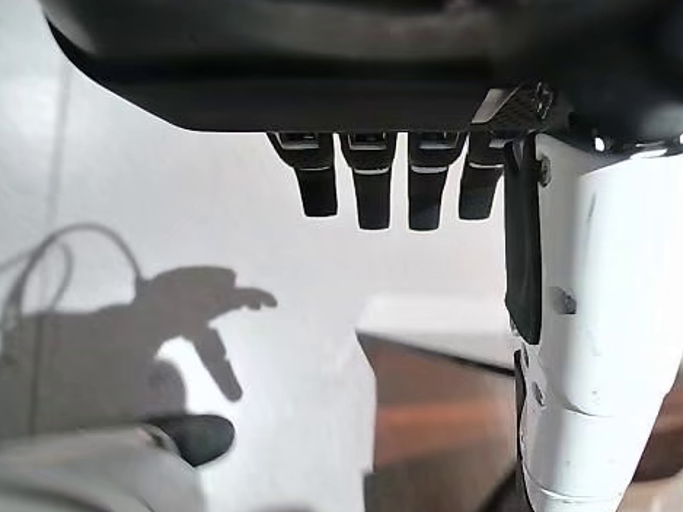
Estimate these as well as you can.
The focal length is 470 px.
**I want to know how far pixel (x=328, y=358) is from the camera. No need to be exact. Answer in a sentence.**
The distance between the lens and pixel (x=328, y=358) is 25 inches.

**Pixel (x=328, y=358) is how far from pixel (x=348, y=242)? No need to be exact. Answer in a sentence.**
In the real scene, pixel (x=348, y=242) and pixel (x=328, y=358) are separated by 6 inches, point to point.

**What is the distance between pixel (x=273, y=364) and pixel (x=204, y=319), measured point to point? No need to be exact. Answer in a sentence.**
Measured point to point, pixel (x=273, y=364) and pixel (x=204, y=319) are 4 inches apart.

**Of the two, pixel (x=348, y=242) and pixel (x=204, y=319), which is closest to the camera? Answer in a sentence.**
For pixel (x=348, y=242) versus pixel (x=204, y=319), closer to the camera is pixel (x=204, y=319).

